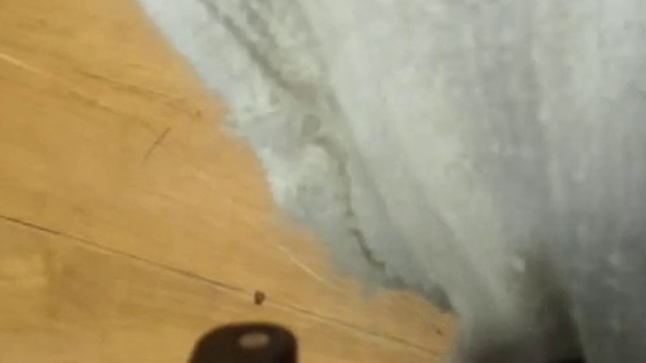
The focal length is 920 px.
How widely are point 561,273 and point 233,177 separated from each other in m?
0.275

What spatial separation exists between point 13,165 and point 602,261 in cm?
33.7

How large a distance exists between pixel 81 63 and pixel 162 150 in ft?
0.152

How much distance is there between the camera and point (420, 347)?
38.6 cm

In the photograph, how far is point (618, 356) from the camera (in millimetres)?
116

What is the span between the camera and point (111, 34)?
1.243 ft

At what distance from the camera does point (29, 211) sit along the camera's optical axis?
41.3 cm

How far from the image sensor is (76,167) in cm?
40.1

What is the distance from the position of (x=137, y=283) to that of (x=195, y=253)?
0.101ft

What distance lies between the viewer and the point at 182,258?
0.402 metres

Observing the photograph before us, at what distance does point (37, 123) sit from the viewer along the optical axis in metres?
0.399

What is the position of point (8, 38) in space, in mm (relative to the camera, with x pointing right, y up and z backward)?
(-123, 57, -390)

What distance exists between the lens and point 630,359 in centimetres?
11.7

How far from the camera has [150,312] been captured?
0.413 metres

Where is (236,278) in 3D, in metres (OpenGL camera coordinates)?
(-0.035, -0.041, -0.398)

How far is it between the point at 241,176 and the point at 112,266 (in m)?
0.074

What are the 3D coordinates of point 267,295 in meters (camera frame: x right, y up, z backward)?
(-0.023, -0.048, -0.397)

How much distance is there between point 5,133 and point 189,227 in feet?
0.276
